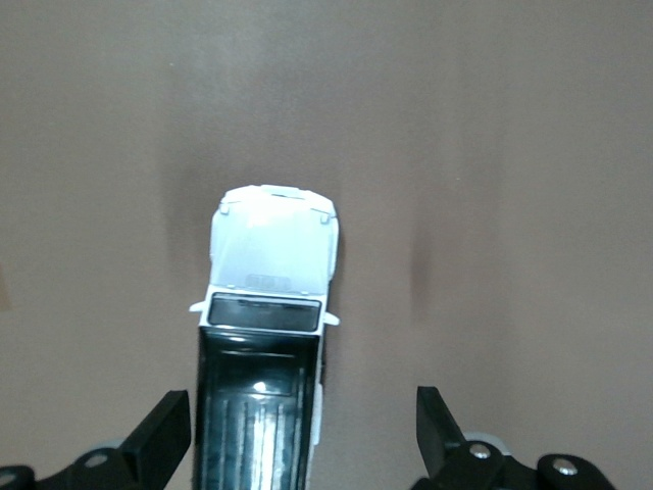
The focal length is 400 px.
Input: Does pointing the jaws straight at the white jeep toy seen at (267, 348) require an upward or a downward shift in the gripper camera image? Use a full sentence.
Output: Seen from the hand camera, aiming at the white jeep toy seen at (267, 348) calls for a shift up.
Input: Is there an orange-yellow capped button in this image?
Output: No.
